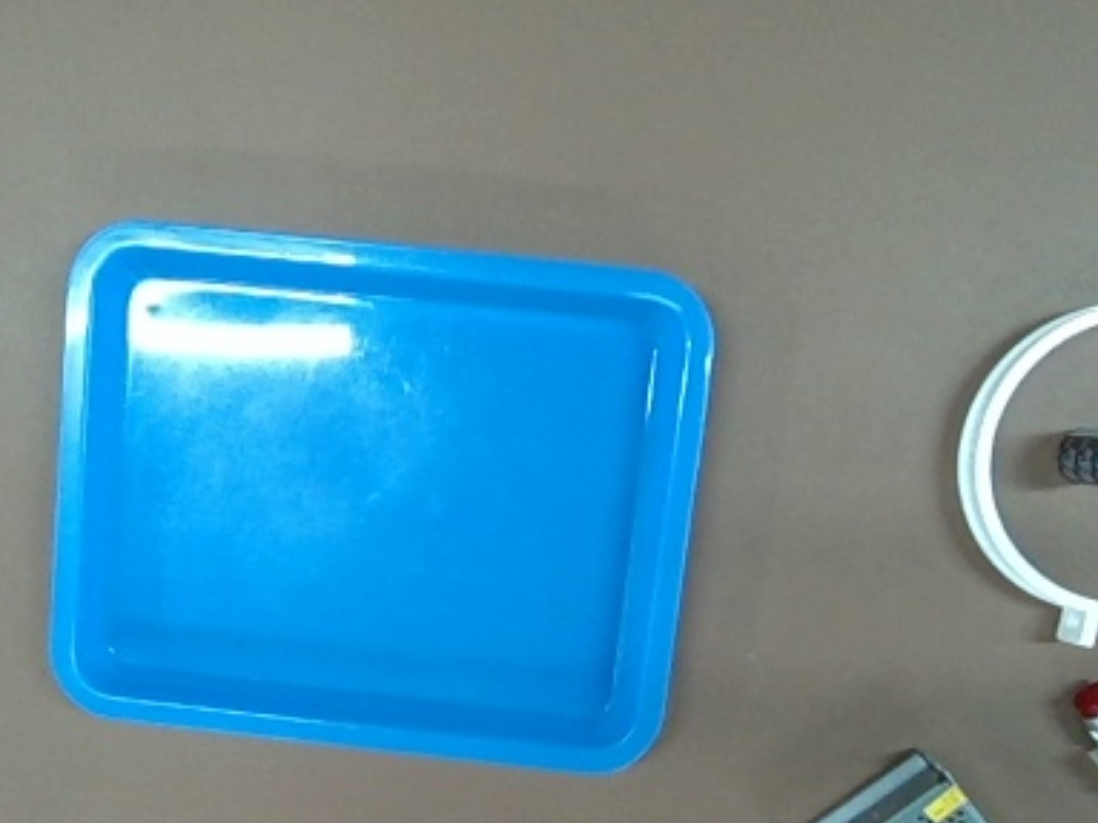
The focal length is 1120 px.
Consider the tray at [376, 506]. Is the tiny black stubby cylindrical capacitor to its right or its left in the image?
right
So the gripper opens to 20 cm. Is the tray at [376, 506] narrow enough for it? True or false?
false
